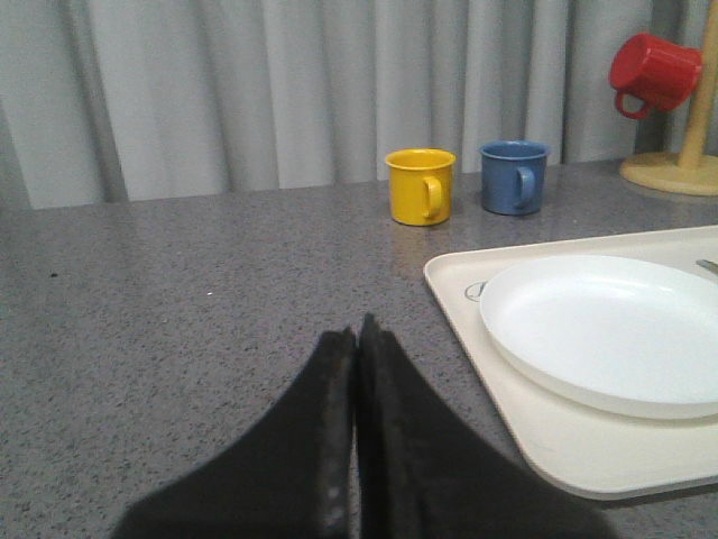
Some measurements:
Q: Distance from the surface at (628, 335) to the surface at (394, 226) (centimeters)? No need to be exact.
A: Around 28 centimeters.
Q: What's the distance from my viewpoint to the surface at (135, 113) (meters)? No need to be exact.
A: The camera is 0.69 meters from the surface at (135, 113).
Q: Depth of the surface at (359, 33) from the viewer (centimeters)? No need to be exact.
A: Maybe 70 centimeters.
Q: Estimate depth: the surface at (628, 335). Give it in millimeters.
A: Depth: 391 millimeters.
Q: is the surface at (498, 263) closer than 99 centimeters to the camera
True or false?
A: True.
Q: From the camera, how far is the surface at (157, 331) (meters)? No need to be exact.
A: Close to 0.43 meters.
